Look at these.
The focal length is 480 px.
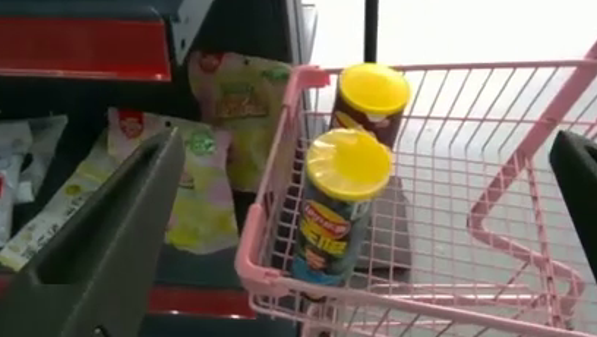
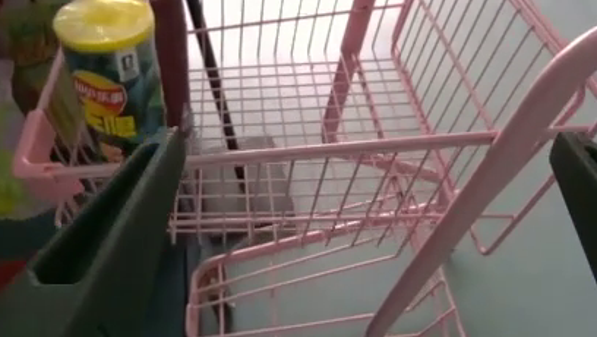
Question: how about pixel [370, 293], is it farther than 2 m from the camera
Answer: no

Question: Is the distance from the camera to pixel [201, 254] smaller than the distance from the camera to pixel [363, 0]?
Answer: no

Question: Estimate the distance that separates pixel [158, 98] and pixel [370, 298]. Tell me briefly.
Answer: approx 0.79 m

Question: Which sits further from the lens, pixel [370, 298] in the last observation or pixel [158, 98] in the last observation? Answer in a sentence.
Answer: Pixel [370, 298] in the last observation lies farther out.

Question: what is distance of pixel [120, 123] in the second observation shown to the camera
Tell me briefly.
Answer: Approximately 0.40 m.

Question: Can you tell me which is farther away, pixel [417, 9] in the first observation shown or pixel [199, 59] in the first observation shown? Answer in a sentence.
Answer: The more distant is pixel [417, 9] in the first observation shown.

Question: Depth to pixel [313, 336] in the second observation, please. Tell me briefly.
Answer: 1.01 m.

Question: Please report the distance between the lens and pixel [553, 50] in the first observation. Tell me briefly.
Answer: 1.83 m, roughly.

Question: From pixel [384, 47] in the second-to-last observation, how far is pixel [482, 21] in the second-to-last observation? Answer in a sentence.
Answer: I get 0.46 m.

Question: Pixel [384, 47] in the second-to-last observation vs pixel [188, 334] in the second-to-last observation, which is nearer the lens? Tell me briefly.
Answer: pixel [188, 334] in the second-to-last observation

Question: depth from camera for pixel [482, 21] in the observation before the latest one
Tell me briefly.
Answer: Depth: 1.98 m.

